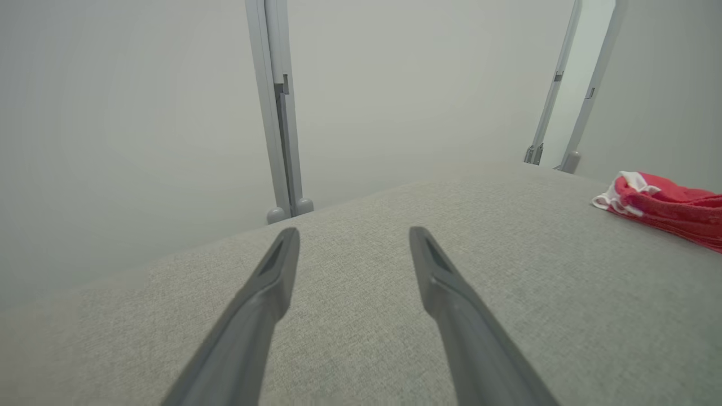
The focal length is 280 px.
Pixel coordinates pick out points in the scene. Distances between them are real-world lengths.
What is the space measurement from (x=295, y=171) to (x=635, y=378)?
1.941 ft

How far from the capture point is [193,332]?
18.7 cm

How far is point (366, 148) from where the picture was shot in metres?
0.69

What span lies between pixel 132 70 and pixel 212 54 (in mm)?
115

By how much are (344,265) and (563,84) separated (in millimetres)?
1161

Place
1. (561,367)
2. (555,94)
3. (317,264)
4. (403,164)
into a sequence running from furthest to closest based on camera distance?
(555,94) → (403,164) → (317,264) → (561,367)

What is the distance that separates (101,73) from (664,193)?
2.467 feet

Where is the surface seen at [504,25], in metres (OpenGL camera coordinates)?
(0.411, 0.543, -0.756)

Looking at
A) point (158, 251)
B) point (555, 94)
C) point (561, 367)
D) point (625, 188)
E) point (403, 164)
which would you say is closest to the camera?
point (561, 367)

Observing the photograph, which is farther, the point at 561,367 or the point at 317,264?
the point at 317,264

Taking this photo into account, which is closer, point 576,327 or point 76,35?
point 576,327

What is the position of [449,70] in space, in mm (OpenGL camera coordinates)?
(240, 389, -723)

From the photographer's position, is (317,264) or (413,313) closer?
(413,313)

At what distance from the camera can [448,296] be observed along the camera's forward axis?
74 mm

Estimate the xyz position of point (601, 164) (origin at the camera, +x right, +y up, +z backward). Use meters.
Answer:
(0.815, 0.177, -0.899)

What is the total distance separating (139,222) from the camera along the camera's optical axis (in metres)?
0.48

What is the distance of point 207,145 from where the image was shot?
48.9cm

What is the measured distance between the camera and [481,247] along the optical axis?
267 millimetres

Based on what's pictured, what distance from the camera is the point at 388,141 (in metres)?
0.72

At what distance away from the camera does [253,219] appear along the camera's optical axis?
60.1 cm

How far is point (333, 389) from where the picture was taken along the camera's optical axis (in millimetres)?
153

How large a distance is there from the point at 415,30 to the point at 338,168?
0.36 meters

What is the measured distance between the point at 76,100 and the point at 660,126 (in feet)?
4.26
